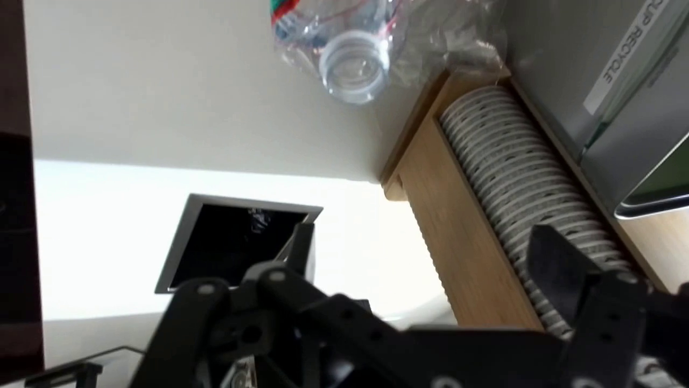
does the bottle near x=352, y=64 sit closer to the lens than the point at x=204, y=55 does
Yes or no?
Yes
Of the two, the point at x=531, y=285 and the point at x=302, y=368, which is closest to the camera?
The point at x=302, y=368
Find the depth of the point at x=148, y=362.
Around 8.3 cm
